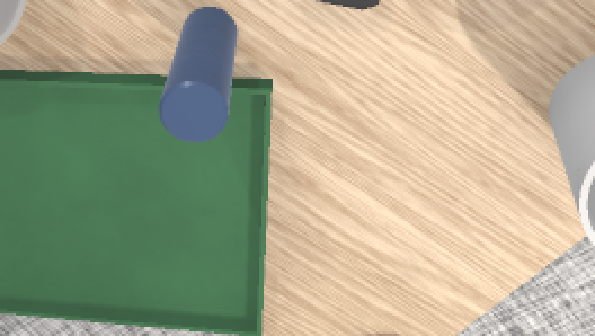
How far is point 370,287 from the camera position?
45.4 cm

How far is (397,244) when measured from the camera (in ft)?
1.44

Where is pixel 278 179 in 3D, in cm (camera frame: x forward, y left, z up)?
(41.3, 1.2, -0.6)

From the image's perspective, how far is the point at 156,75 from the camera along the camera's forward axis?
14.78 inches

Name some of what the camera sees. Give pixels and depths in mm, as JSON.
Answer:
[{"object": "cylinder", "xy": [202, 77], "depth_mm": 286}, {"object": "tray", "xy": [41, 194], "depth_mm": 413}]

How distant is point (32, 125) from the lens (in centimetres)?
38.7

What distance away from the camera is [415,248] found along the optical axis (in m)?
0.44

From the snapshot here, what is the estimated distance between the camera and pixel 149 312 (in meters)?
0.46

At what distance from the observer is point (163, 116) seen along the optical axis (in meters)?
0.29

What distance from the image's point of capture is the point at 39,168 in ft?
1.32
